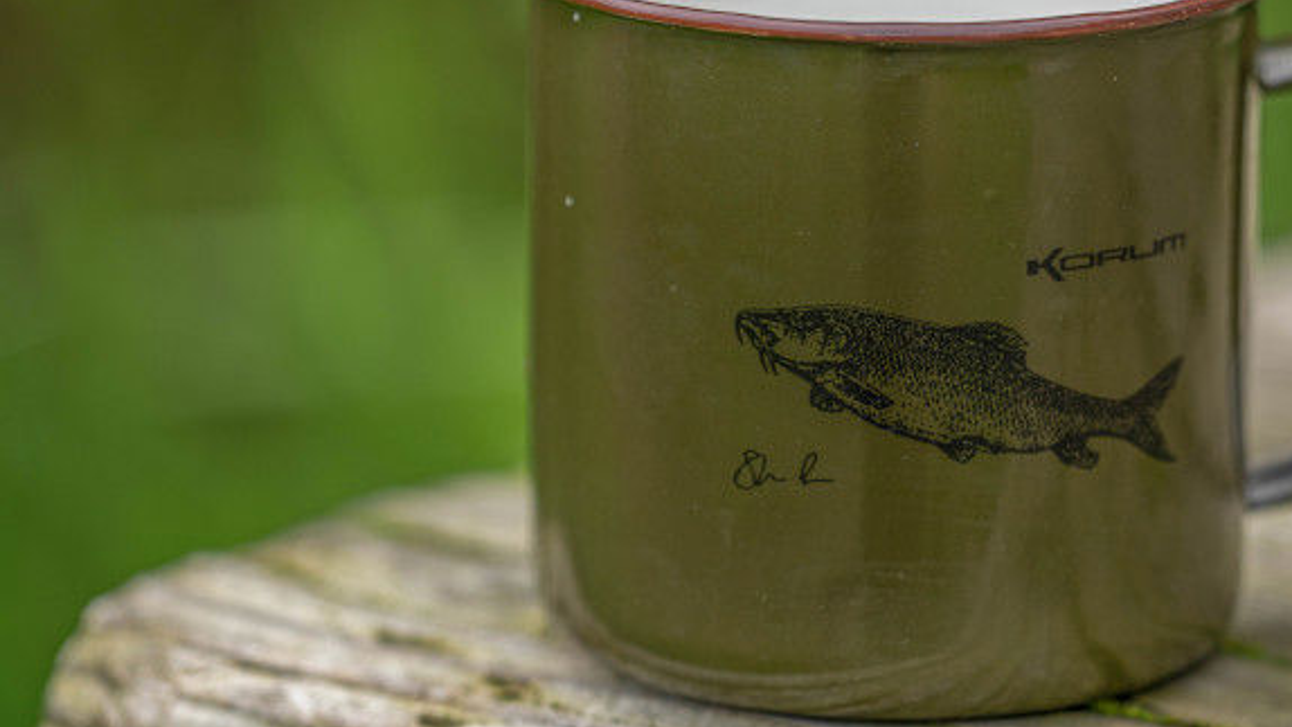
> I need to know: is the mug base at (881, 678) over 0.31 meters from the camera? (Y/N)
Y.
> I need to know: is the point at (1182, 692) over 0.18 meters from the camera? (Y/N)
Y.
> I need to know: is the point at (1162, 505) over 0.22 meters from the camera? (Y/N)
Y.
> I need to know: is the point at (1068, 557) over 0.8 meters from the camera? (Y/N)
N.
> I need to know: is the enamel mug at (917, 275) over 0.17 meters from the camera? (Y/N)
Y.
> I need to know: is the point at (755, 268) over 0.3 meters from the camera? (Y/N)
Y.
